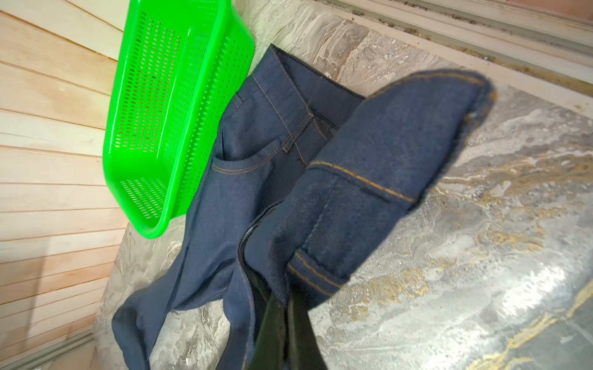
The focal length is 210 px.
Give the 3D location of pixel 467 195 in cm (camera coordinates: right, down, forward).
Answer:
(17.1, 1.3, 19.1)

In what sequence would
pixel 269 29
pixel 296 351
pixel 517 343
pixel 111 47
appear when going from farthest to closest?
pixel 111 47 → pixel 269 29 → pixel 517 343 → pixel 296 351

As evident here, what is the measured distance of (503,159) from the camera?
17.8 cm

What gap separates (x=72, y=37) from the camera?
0.343 metres

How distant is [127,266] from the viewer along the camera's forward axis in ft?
1.895

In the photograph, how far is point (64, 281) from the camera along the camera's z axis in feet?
1.920

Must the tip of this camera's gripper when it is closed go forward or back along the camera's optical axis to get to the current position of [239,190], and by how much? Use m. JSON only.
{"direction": "forward", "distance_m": 0.183}

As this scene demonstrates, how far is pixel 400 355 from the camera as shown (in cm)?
21.9

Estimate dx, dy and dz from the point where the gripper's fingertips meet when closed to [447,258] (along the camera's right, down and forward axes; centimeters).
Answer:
(15.9, 1.9, 10.4)

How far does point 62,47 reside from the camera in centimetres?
34.1

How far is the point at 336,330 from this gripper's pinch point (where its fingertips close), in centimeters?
21.4

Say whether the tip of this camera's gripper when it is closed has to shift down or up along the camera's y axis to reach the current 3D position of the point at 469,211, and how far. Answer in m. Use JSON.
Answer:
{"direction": "up", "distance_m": 0.025}

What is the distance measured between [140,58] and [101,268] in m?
0.609

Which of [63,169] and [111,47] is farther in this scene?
[63,169]

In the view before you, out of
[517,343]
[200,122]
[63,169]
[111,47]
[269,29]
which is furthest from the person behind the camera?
[63,169]

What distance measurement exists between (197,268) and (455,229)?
0.340 m

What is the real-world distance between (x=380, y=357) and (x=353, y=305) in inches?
2.12

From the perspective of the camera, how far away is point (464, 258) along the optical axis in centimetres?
19.2

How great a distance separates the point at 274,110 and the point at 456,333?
299 mm

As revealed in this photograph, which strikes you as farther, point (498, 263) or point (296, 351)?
point (498, 263)

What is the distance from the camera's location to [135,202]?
0.375 metres

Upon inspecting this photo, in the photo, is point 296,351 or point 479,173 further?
point 479,173

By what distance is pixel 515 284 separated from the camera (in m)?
0.174

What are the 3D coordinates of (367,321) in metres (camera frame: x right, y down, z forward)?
(0.097, 0.151, 0.237)

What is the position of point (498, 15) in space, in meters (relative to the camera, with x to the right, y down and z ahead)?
(0.222, -0.160, 0.213)

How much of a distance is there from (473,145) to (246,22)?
35.0 cm

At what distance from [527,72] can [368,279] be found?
23.6cm
